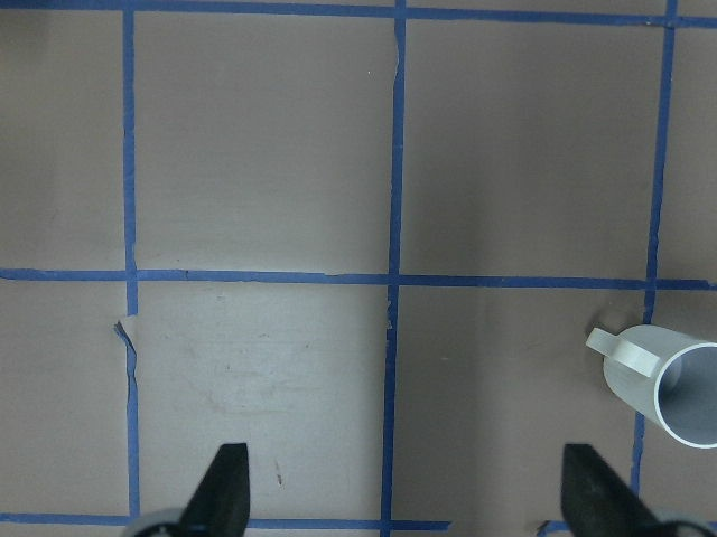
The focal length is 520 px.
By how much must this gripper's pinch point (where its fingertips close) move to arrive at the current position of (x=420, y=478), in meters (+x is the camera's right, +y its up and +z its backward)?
(0.045, -0.143, -0.340)

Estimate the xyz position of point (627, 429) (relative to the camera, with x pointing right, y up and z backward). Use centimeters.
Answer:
(25.6, -15.3, -49.9)

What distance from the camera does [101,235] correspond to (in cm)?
47.5

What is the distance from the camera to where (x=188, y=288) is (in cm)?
48.1

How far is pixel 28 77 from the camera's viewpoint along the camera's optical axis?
0.461 metres

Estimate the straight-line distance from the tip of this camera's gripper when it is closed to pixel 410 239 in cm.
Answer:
33.3

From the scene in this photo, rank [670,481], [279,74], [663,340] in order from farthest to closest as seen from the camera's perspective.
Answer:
[670,481] → [279,74] → [663,340]

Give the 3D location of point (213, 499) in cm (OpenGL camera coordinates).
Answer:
(-3.3, -5.1, -11.6)

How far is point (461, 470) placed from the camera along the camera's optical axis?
19.68 inches

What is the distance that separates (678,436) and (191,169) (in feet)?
1.512

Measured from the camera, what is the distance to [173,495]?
0.498 meters

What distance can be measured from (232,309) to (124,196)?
0.463 ft

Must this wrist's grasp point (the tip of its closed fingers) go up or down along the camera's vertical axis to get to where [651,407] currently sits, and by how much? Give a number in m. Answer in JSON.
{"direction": "down", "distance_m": 0.050}

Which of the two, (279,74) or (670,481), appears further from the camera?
(670,481)

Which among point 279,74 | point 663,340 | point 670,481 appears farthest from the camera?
point 670,481

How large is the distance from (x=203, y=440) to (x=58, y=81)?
35.4cm

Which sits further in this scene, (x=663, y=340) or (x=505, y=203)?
(x=505, y=203)

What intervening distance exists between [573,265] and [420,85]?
0.217 meters

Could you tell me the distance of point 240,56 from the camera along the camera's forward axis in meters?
0.463

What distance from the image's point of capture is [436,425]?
0.496 meters

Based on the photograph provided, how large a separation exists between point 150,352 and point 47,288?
111mm

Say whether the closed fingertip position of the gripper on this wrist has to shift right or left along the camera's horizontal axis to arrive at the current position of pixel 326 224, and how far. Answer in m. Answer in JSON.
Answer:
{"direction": "left", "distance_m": 0.045}

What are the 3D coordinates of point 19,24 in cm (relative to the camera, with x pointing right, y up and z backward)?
(-30.3, 21.9, -45.7)

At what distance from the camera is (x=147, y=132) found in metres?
0.467

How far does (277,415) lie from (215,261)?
15.7cm

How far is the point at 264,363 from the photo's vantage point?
1.602 ft

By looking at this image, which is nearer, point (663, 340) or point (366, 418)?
point (663, 340)
